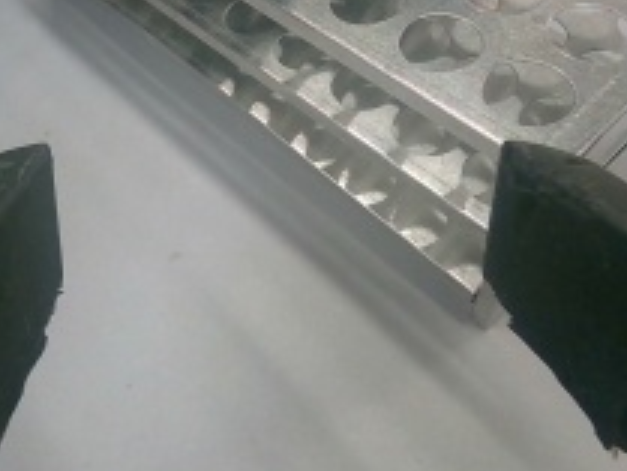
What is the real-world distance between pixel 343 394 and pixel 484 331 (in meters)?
0.04

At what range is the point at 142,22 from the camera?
240mm

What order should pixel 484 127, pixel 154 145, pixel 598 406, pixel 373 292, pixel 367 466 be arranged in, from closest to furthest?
pixel 598 406 < pixel 484 127 < pixel 367 466 < pixel 373 292 < pixel 154 145

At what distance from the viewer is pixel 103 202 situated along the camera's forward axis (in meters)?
0.22

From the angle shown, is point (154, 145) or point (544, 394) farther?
point (154, 145)

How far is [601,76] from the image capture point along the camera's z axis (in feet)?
0.47

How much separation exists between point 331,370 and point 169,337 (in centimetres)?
4.8

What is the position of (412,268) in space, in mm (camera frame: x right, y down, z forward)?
(29, 10, 202)

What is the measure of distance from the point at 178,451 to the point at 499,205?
0.12m

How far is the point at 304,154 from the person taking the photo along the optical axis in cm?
21.0

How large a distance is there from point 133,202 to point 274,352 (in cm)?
7.3

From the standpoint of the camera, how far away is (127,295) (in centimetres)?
20.0

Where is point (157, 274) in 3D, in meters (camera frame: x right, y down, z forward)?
(-0.050, 0.012, 0.203)

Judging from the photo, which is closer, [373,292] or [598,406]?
[598,406]

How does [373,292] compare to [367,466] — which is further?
[373,292]

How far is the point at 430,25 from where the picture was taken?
0.509ft

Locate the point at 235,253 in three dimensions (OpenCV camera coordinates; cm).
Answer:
(-2.5, 0.6, 20.7)

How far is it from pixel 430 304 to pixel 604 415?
0.356 feet

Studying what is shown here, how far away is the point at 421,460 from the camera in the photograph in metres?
0.17

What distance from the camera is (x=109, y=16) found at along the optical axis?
26.6 cm

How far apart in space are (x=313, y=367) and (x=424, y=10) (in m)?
0.10

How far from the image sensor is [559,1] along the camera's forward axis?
15.5cm

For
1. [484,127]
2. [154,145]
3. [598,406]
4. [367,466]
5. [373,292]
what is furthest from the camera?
[154,145]
